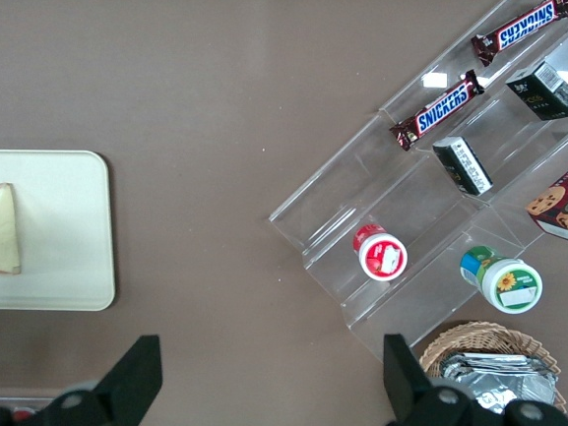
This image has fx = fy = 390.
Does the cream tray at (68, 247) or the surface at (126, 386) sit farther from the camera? That would be the cream tray at (68, 247).
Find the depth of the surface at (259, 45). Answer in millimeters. It's 567 millimeters away.
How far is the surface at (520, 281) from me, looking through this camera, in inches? The camera is 14.3 inches from the surface at (520, 281).
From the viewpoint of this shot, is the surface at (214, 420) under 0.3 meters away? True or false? false
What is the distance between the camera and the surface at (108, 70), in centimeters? 58.9 centimeters or so.
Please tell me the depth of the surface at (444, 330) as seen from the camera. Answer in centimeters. Roughly 62.7 centimeters.
